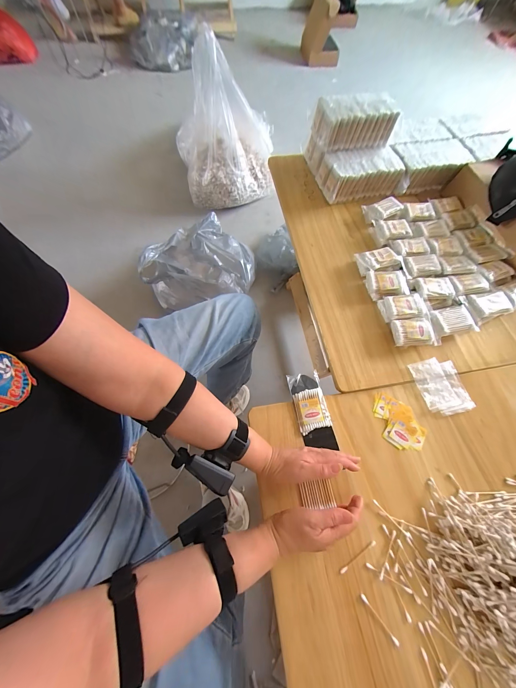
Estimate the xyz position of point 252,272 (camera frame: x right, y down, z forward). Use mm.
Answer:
(-28, -333, 1136)

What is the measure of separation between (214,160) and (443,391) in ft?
4.588

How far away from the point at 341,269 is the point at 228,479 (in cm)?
53.7

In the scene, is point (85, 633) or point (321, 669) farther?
point (321, 669)

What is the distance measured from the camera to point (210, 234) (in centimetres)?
108.0

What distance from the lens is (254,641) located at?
0.724 metres

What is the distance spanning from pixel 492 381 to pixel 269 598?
91.5cm

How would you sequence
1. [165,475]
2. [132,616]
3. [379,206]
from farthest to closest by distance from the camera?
[165,475] → [379,206] → [132,616]

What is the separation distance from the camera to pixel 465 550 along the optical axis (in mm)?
373

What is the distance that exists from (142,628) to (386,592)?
349mm

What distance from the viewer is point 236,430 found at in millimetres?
358

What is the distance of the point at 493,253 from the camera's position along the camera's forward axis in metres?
0.601

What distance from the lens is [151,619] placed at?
9.92 inches

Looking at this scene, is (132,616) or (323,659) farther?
(323,659)

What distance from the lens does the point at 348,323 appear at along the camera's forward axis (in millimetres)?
562

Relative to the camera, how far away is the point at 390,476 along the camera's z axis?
0.434m

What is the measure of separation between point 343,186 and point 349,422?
0.624 metres

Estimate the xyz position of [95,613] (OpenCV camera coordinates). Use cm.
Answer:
(-16.3, 27.2, 24.5)

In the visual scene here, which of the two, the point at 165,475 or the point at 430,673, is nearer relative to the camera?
the point at 430,673

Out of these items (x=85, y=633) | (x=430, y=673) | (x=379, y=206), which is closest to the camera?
(x=85, y=633)

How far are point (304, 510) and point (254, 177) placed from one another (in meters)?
1.513

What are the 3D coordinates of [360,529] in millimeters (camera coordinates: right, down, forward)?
(170, 308, 404)

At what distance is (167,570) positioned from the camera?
0.288 metres
